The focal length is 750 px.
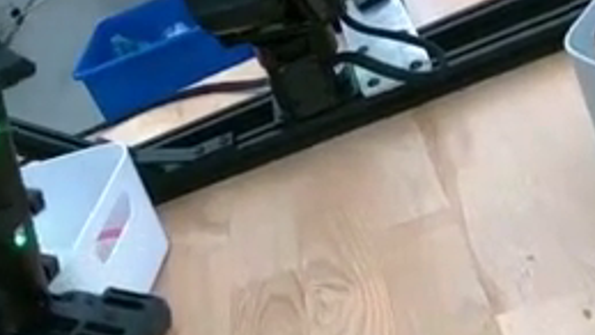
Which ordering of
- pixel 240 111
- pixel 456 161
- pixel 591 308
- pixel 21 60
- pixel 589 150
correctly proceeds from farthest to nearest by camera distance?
pixel 240 111, pixel 456 161, pixel 589 150, pixel 591 308, pixel 21 60

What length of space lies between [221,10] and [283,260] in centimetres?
16.6

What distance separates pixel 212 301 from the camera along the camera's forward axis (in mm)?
465

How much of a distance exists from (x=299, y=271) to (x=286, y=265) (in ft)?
0.041

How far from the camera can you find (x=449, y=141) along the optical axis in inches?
20.03

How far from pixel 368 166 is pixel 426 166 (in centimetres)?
4.1

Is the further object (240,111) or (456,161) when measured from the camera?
(240,111)

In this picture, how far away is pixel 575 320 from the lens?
0.361 meters

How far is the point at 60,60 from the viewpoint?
3.387 m

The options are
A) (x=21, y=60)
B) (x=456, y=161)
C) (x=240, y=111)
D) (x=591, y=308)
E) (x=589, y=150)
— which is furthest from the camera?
(x=240, y=111)

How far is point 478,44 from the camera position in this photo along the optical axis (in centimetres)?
55.5

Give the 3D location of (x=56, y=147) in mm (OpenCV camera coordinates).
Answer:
(-182, -16, 547)

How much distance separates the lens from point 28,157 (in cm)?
55.3

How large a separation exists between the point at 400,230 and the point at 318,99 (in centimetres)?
14.0

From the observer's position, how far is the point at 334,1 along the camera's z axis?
0.519 m

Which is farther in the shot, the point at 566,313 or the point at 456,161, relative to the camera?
the point at 456,161

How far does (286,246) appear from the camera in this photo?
0.481 m

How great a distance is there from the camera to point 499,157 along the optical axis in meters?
0.476

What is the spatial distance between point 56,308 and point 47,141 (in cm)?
22.0

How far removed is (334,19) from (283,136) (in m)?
0.090

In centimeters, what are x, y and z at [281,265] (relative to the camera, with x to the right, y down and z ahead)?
(-1.1, 6.1, 46.8)

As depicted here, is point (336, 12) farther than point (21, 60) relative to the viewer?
Yes

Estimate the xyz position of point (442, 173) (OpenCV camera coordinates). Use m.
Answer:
(0.087, 0.005, 0.484)
